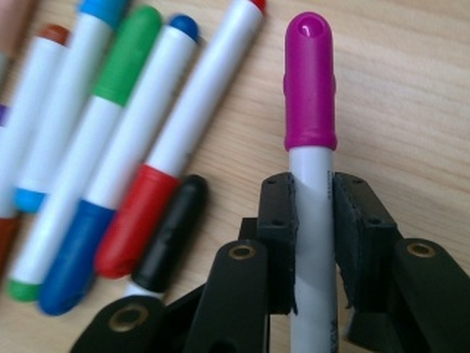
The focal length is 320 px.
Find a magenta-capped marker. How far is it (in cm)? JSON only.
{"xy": [310, 72], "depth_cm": 9.2}
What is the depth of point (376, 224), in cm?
7.3
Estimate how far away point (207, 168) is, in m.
0.142
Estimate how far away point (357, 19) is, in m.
0.146
